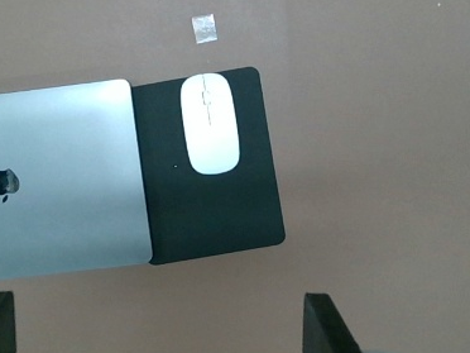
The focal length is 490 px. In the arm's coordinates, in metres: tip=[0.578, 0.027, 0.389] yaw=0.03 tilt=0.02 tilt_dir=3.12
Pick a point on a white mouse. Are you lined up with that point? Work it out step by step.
White mouse: at (207, 106)
Spot straight below the gripper: (189, 144)
Offset right in the image ≈ 0.022 m
Offset up in the image ≈ 0.042 m
Image right, in the arm's axes = (cos(yaw), sin(yaw)) = (cos(0.03), sin(0.03)) = (1.000, 0.030)
Image up, in the arm's axes = (-sin(yaw), cos(yaw)) = (-0.030, 1.000)
Move = offset right * image right + offset up * image up = 0.022 * (1.000, 0.030) + 0.042 * (-0.030, 1.000) = (0.021, 0.043) m
Goal = tip + move = (0.578, 0.027) + (0.021, 0.043) = (0.599, 0.070) m
Distance to move = sqrt(0.021^2 + 0.043^2) = 0.048 m
Lined up (within 0.02 m)? 0.048 >= 0.02, so no
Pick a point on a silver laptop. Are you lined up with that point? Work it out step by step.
Silver laptop: at (12, 184)
Spot straight below the gripper: (189, 144)
Offset right in the image ≈ -0.199 m
Offset up in the image ≈ -0.041 m
Image right, in the arm's axes = (cos(yaw), sin(yaw)) = (cos(0.03), sin(0.03)) = (1.000, 0.030)
Image up, in the arm's axes = (-sin(yaw), cos(yaw)) = (-0.030, 1.000)
Move = offset right * image right + offset up * image up = -0.199 * (1.000, 0.030) + (-0.041) * (-0.030, 1.000) = (-0.198, -0.047) m
Goal = tip + move = (0.578, 0.027) + (-0.198, -0.047) = (0.380, -0.020) m
Distance to move = sqrt((-0.198)^2 + (-0.047)^2) = 0.204 m
Lined up (within 0.02 m)? 0.204 >= 0.02, so no
